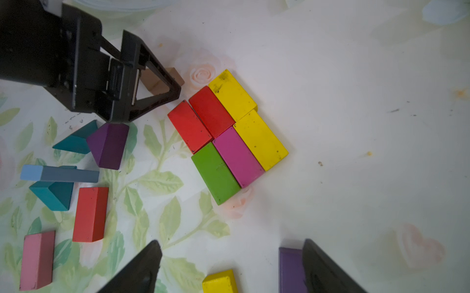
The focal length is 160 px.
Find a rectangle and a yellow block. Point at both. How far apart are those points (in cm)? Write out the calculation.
Rectangle: pixel (191, 129), depth ≈ 19.4 cm
Yellow block: pixel (237, 102), depth ≈ 19.0 cm
Difference in the image plane ≈ 6.1 cm
Depth difference = 19.4 − 19.0 = 0.4 cm
Straight-line distance = √(difference in the image plane² + depth difference²) = √(6.1² + 0.4²) = 6.1 cm
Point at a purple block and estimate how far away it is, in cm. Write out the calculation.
Position in the image: (245, 168)
Edges: (220, 134), (254, 180)
Size in pixels = √((254 − 220)² + (180 − 134)²) = 57 px
Physical size ≈ 6.0 cm
Distance = focal length × physical size ÷ size in pixels = 160 × 6.0 ÷ 57 = 16.8 cm
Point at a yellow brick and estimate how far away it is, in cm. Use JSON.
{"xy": [217, 283], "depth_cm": 16.1}
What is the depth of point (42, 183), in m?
0.21
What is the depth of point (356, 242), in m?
0.16
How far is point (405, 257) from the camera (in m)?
0.15
